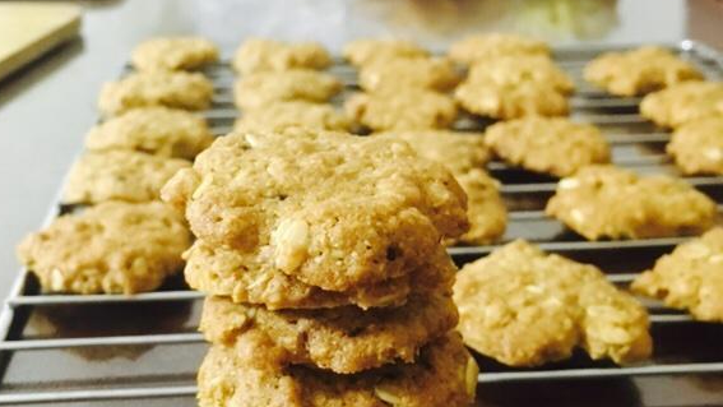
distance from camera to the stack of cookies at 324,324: 0.296 m
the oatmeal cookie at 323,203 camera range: 0.294 m
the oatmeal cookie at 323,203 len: 0.059 m
